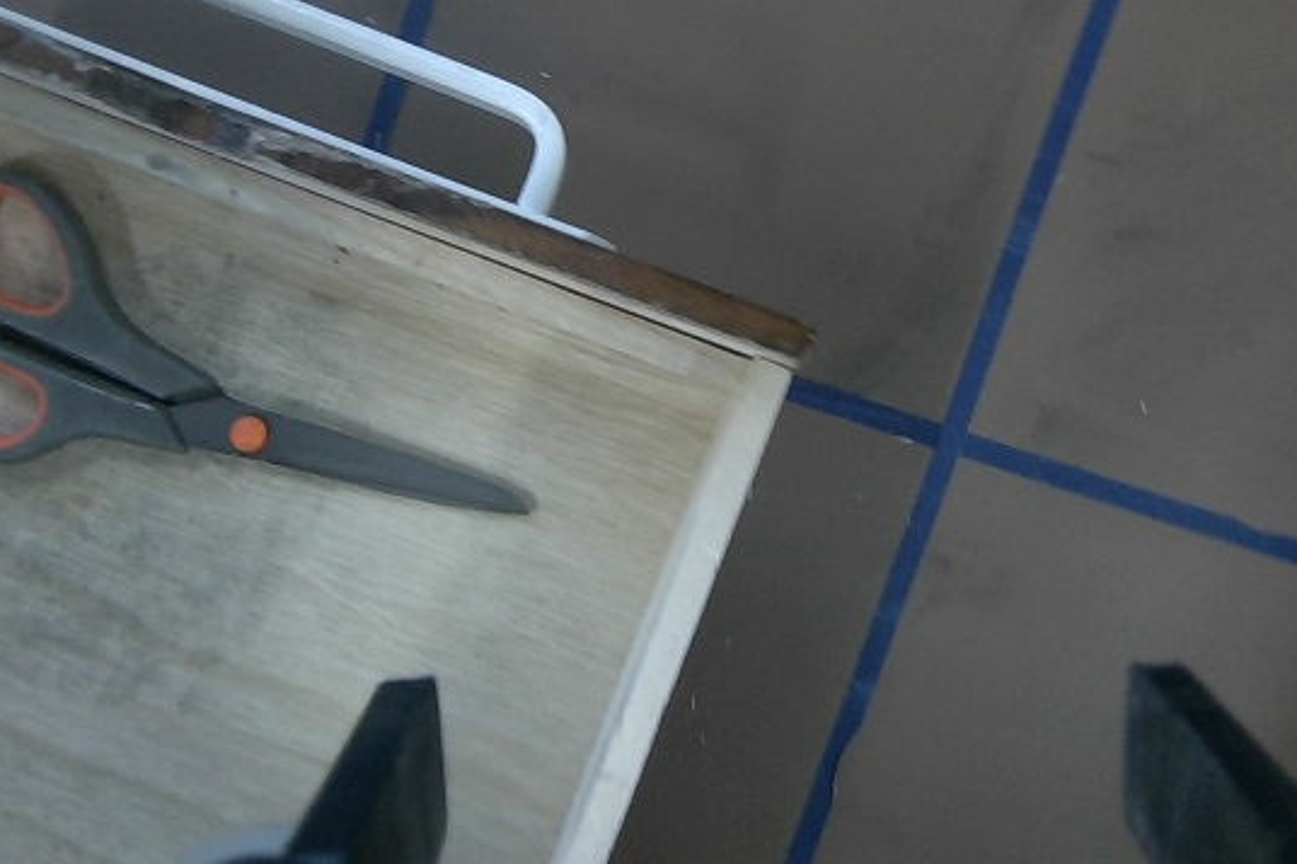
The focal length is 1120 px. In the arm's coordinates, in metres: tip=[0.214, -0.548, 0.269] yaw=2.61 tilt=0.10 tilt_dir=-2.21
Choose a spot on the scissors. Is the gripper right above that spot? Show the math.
Scissors: pixel (39, 366)
Going straight down, the gripper lands at: (740, 523)
Offset right in the picture ≈ -0.190 m
Offset up in the picture ≈ 0.040 m
Picture right, in the arm's axes = (cos(yaw), sin(yaw)) = (cos(2.61), sin(2.61)) = (-0.862, 0.507)
Picture up, in the arm's axes = (-sin(yaw), cos(yaw)) = (-0.507, -0.862)
Move = offset right · picture right + offset up · picture up = -0.190 · (-0.862, 0.507) + 0.040 · (-0.507, -0.862) = (0.144, -0.131) m
Target = tip + move = (0.214, -0.548) + (0.144, -0.131) = (0.358, -0.679) m
Length of the move = √(0.144² + (-0.131)²) = 0.195 m
Lined up (within 0.02 m)? 0.195 ≥ 0.02, so no
